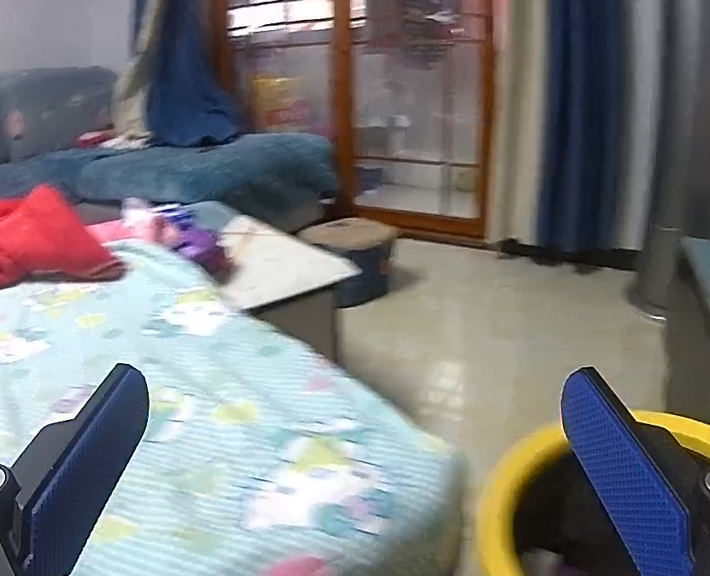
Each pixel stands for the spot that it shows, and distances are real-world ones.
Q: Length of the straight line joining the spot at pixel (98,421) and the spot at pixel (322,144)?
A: roughly 2.459 m
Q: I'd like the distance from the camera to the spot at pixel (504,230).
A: roughly 2.137 m
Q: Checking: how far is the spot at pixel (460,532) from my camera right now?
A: roughly 0.328 m
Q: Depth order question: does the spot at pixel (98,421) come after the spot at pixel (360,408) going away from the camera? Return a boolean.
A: false
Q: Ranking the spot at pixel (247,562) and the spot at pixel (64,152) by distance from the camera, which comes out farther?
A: the spot at pixel (64,152)
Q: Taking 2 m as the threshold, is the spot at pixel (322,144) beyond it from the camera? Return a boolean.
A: true
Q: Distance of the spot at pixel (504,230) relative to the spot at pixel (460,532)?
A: roughly 1.941 m
